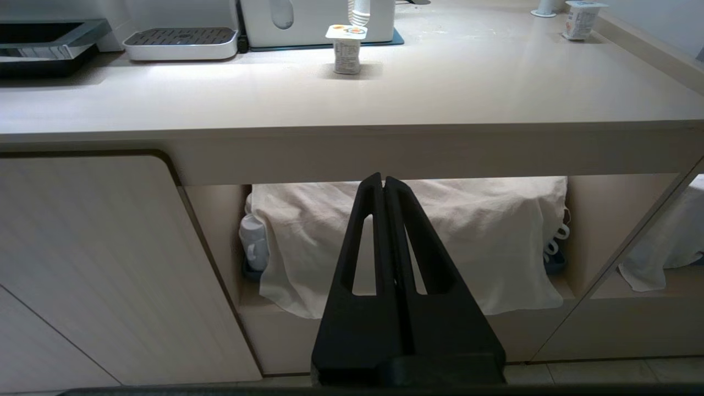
line length the draped white cloth at (x=484, y=238) to the surface at (x=679, y=48) (centimetres): 48.0
the draped white cloth at (x=484, y=238) z-depth (centimetres): 80.5
the surface at (x=345, y=56) observed depth (centimetres): 57.4
spatial distance the surface at (x=629, y=154) to the surface at (x=634, y=212) (centimetres): 20.0
depth at the surface at (x=634, y=212) (centimetres): 67.3
distance from camera to the surface at (x=679, y=48) (centimetres): 61.8
closer to camera (the surface at (x=290, y=209) vs the surface at (x=629, y=154)): surface at (x=629, y=154)
